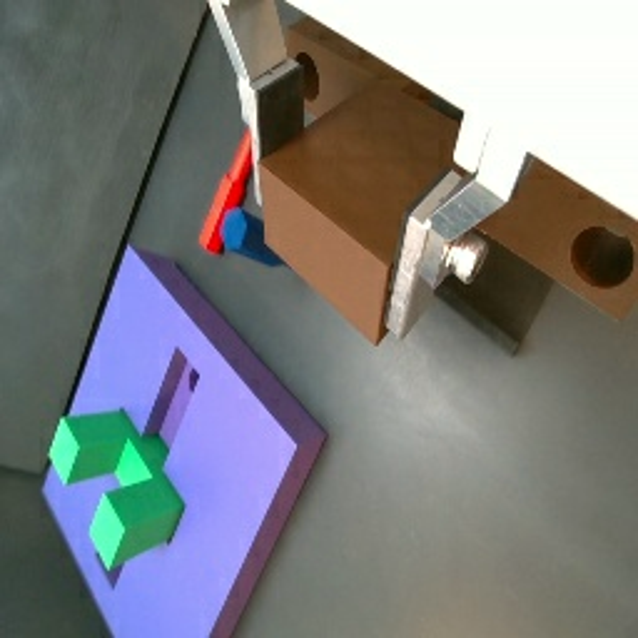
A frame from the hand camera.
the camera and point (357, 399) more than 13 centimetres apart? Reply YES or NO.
YES.
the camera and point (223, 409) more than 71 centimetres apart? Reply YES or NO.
NO.
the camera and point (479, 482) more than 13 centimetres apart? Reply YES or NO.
YES.
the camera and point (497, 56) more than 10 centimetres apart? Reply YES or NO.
NO.
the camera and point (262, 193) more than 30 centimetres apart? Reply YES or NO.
NO.
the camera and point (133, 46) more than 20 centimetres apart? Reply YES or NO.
YES.
